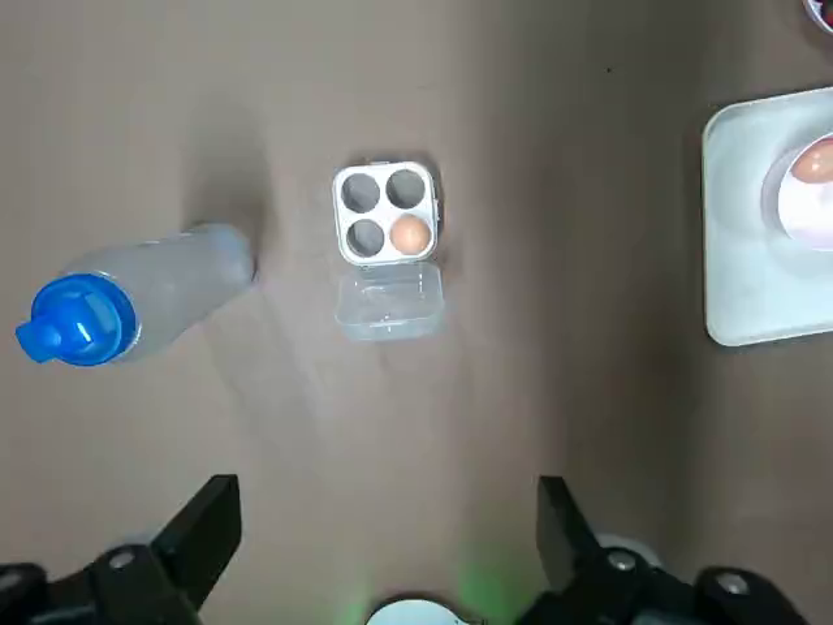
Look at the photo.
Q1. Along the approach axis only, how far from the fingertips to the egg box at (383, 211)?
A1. Counting only the direction the gripper points, the egg box at (383, 211) is ahead of the jaw tips by 38.3cm.

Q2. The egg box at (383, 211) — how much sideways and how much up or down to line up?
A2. To face the egg box at (383, 211) head-on, the hand should translate 3.5cm left and 11.5cm up.

